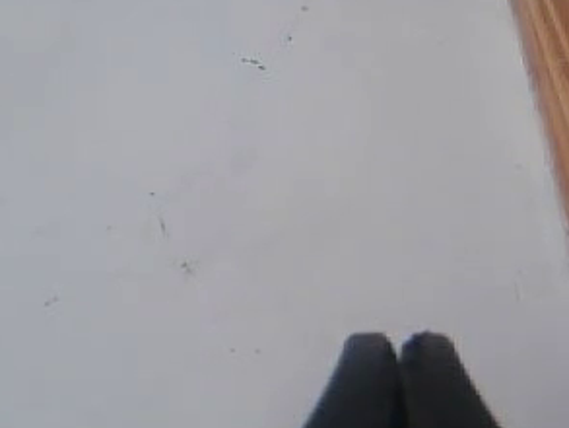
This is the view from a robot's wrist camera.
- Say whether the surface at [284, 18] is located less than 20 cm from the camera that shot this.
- No.
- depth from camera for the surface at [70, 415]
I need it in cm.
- Approximately 25.1 cm.
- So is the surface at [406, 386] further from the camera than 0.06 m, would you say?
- Yes.
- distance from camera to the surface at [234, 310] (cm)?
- Approximately 26.4 cm.
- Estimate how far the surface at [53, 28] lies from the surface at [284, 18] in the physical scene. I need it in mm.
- Approximately 80 mm.
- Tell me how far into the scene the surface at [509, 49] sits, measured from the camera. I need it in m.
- Approximately 0.318 m.
